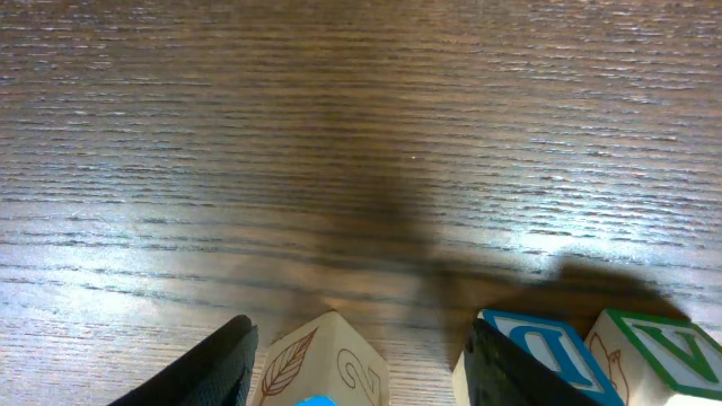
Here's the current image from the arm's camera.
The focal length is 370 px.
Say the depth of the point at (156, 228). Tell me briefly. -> The point at (156, 228) is at a depth of 105 mm.
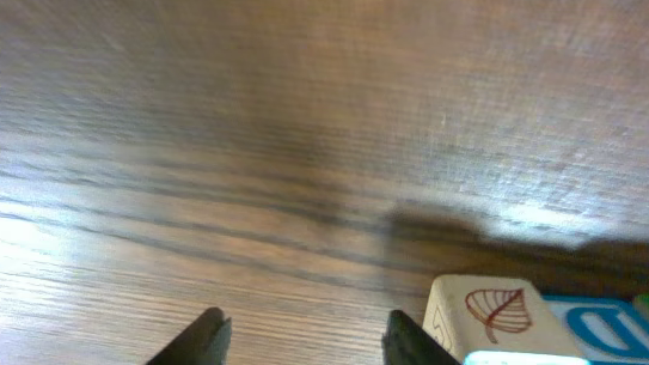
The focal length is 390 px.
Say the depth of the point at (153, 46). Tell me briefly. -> The point at (153, 46) is at a depth of 95 mm.
